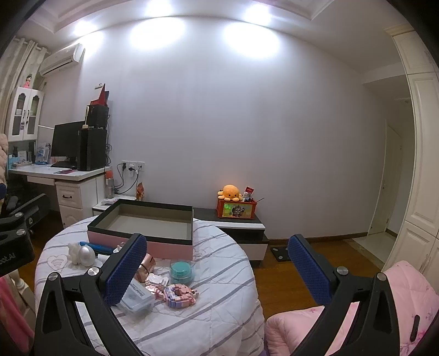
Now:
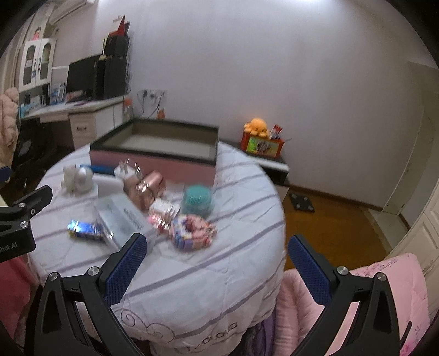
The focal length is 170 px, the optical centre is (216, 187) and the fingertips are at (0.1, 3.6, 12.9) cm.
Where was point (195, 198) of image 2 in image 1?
[179, 272]
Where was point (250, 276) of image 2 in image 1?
[228, 321]
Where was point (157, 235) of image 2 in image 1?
[154, 299]
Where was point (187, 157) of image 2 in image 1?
[169, 239]
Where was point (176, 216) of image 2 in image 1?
[167, 285]
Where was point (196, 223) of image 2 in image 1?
[182, 289]
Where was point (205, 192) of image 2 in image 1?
[187, 265]
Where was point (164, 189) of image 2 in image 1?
[154, 266]
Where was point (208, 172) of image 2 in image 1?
[187, 250]
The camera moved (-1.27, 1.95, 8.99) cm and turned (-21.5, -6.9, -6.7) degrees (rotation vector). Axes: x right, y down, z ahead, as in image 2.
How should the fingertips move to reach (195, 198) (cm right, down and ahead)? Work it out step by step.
Same point in image 1: (179, 272)
Lens distortion: too large to triangulate
Depth by eye: about 24.2 cm
Right of the camera = (x - centre x) * depth / focal length = (195 - 216) * 24.2 / 170 = -3.0 cm
Down from the camera = (y - centre y) * depth / focal length = (198 - 187) * 24.2 / 170 = 1.6 cm
From the fingertips = (right, down, depth) - fingertips = (-3.0, 1.6, 24.2) - (0.1, 3.6, 12.9) = (-3.1, -2.0, 11.3) cm
Between the fingers? no
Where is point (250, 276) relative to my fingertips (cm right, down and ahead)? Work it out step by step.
Same point in image 1: (228, 321)
Lens distortion: too large to triangulate
Depth by eye: about 18.9 cm
Right of the camera: about 4.3 cm
Down from the camera: about 11.1 cm
From the fingertips = (right, down, depth) - fingertips = (4.3, 11.1, 18.9) - (0.1, 3.6, 12.9) = (4.2, 7.5, 6.0) cm
Between the fingers? no
